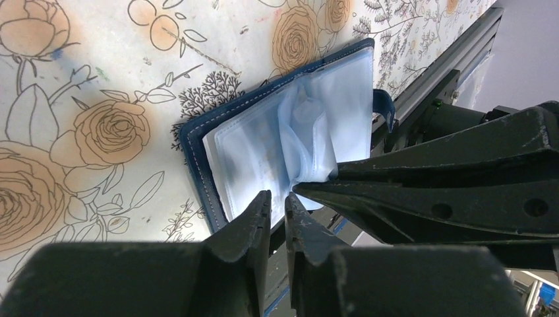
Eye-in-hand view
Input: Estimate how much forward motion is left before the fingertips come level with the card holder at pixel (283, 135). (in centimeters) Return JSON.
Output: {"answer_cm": 3.2}
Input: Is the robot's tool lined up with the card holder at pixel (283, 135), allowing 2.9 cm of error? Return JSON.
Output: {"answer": true}
